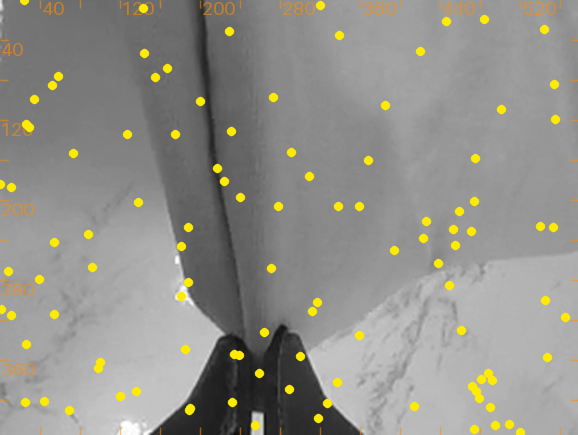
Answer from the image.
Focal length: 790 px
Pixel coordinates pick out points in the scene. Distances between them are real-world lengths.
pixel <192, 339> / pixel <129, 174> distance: 57mm.
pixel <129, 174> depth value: 186mm.
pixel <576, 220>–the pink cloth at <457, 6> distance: 111mm.
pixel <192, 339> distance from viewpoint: 220mm.
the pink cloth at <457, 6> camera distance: 215mm.
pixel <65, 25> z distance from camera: 162mm.
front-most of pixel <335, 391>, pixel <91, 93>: Pixel <91, 93>.
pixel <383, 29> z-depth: 203mm.
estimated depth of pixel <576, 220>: 289mm.
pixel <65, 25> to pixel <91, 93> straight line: 16mm.
